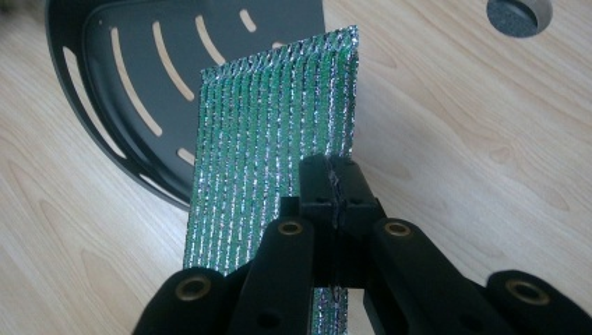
(1) How far does pixel (240, 56) lie from the point of view of this shot? Report lengths in mm. Digits only.
Solution: 261
(2) Tell which is farther away: pixel (268, 170) or pixel (48, 261).
Solution: pixel (48, 261)
(3) Which one is closer to the lens, pixel (391, 249) or pixel (217, 242), in this image?
Solution: pixel (391, 249)
(4) I want to know how far pixel (21, 253) is from the camera. Report lengths in mm. Digits only.
Solution: 250
(5) What's the range from the camera to pixel (300, 218)? Report lengths in mm. Digits only.
Solution: 77
